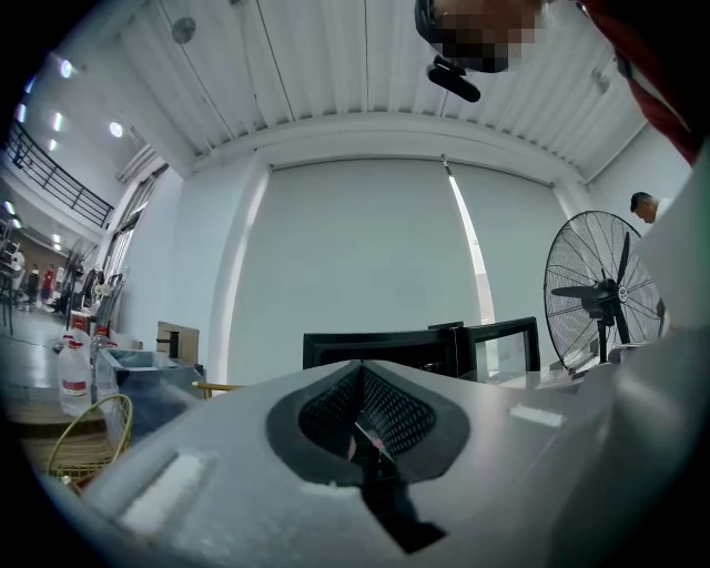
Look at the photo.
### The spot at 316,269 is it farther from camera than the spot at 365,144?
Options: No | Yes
No

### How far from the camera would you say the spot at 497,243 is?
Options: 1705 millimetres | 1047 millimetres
1047 millimetres

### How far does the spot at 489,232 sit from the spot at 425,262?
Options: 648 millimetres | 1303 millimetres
648 millimetres

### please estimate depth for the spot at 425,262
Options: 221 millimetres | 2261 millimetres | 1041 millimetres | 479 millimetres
1041 millimetres

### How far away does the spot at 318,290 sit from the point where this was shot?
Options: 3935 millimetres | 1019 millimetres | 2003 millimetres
1019 millimetres

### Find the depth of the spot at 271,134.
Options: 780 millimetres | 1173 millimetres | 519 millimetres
1173 millimetres

